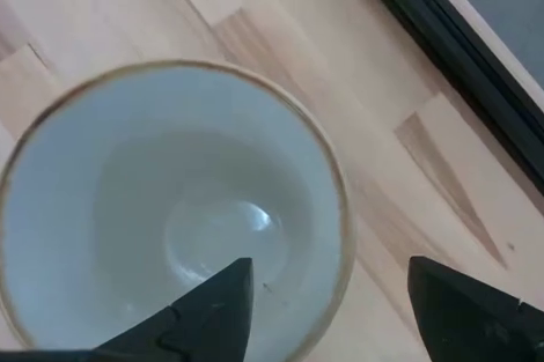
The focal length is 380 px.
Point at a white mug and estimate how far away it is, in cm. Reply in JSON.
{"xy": [222, 185], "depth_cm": 18.7}
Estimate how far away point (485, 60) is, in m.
0.215
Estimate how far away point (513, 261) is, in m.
0.220
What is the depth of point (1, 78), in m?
0.219
